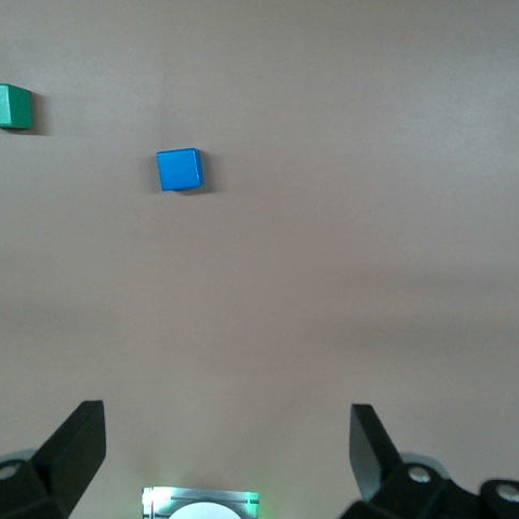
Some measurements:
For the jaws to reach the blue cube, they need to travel 0.087 meters to the left, 0.132 meters up and 0.387 meters forward.
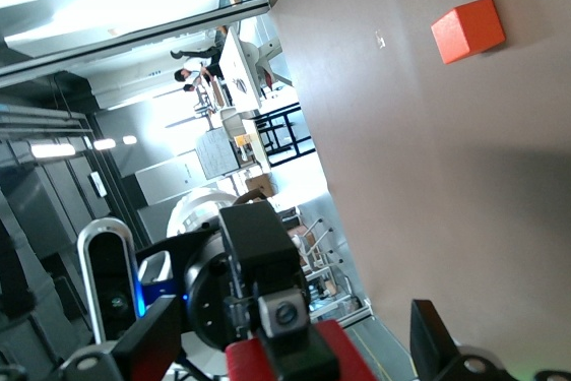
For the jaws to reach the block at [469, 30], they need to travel 0.163 meters to the right, 0.170 meters up and 0.262 meters forward.
